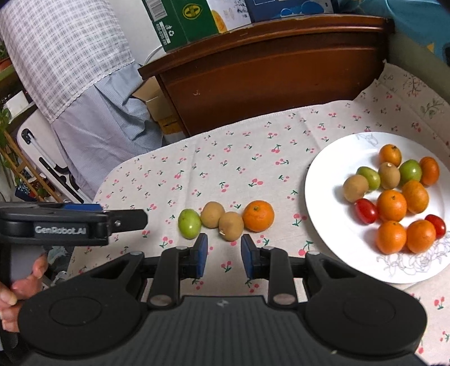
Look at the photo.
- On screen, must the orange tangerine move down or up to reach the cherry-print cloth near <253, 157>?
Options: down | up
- up
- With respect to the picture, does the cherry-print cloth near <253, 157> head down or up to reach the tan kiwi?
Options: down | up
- down
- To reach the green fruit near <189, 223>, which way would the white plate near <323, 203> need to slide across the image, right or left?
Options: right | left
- left
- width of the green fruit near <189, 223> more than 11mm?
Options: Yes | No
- Yes
